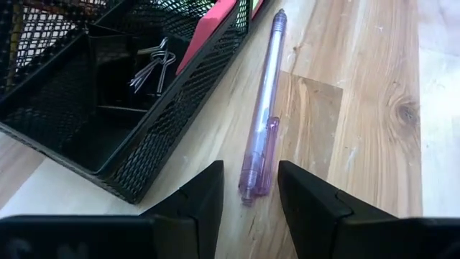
If the gripper moves left in the camera's view, relative to the binder clip at (153, 61) is it heading toward it or away from it?
Options: away from it | toward it

toward it

When pixel columns are numbered from the left, which object has the smaller column index, the binder clip at (153, 61) or the purple pen at (262, 114)?
Options: the binder clip | the purple pen

the binder clip

Does a band rising from the image's bottom edge touch the purple pen at (262, 114) before it touches the binder clip at (153, 61)?
Options: yes | no

yes

